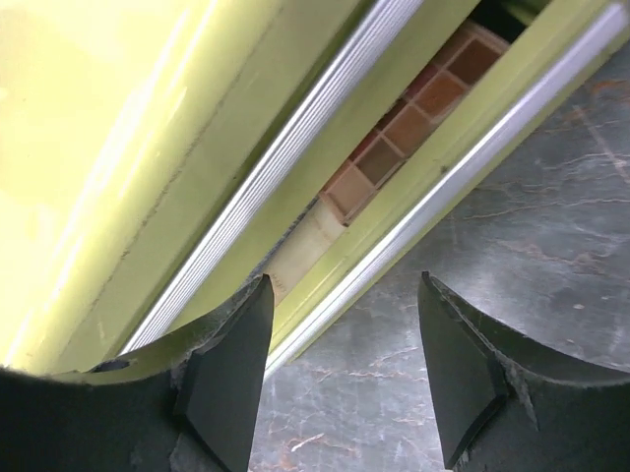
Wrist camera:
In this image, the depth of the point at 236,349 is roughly 10.2 centimetres.
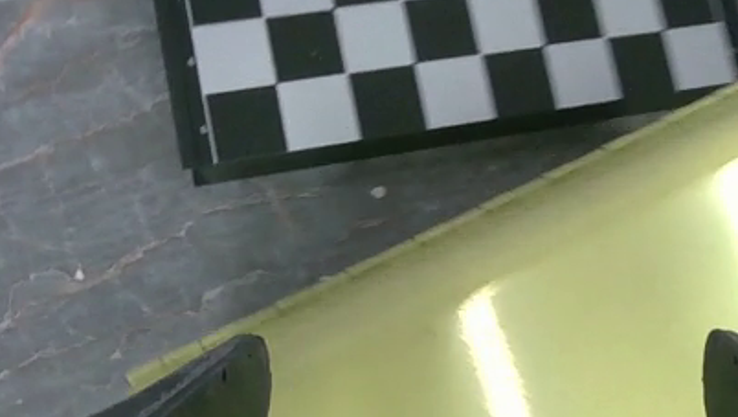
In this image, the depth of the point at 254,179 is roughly 44.2 centimetres.
